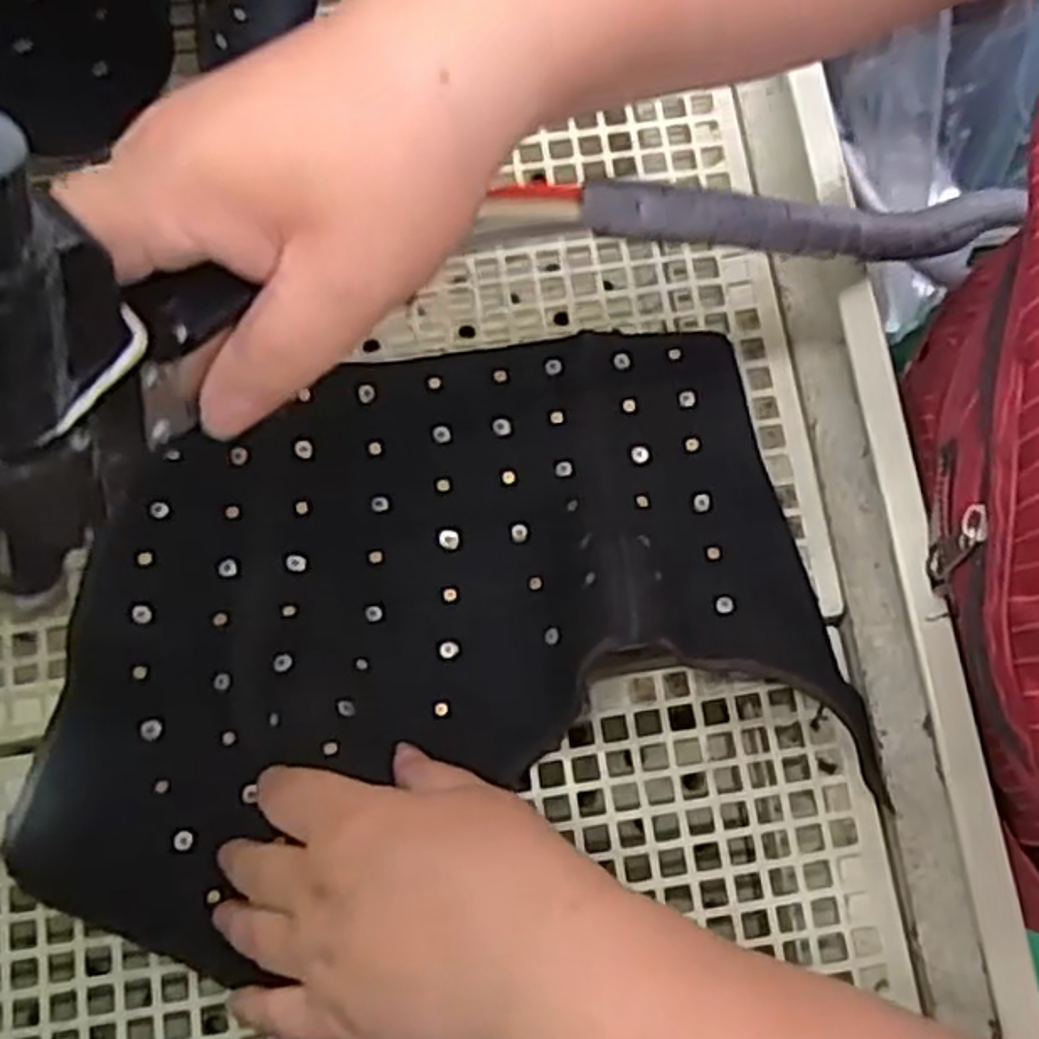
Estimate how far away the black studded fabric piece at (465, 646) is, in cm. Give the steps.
Edge pixels: (3, 840), (816, 595)
Real size ≈ 33.5 cm
Apparent size = √((816 − 3)² + (840 − 595)²) = 849 px
Focal length ≈ 1030 px
Distance from the camera = focal length × real size / apparent size = 1030 × 33.5 / 849 = 40.6 cm
